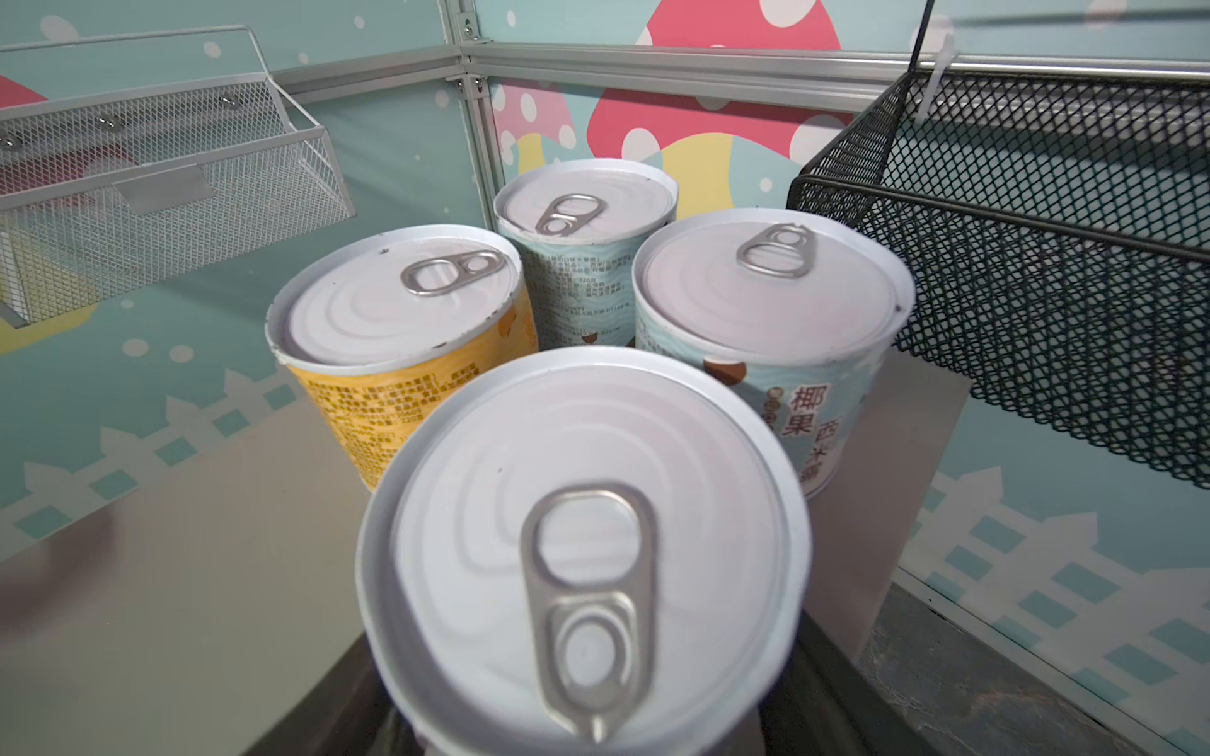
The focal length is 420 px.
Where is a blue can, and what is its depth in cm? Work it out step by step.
Position in the image: (771, 297)
Edges: (633, 269), (872, 383)
Size in the image = sqrt((872 - 633)^2 + (383 - 269)^2) = 265 px
Real size ≈ 7.1 cm
Distance from the camera = focal length * real size / size in the image = 420 * 7.1 / 265 = 11.3 cm
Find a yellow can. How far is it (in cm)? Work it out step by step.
Position in the image: (405, 313)
Edges: (312, 397), (517, 252)
Size in the image = sqrt((517 - 312)^2 + (397 - 252)^2) = 251 px
Real size ≈ 7.2 cm
Distance from the camera = focal length * real size / size in the image = 420 * 7.2 / 251 = 12.0 cm
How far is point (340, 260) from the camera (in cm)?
14.8
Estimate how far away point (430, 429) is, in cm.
8.8
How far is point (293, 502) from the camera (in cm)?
15.0
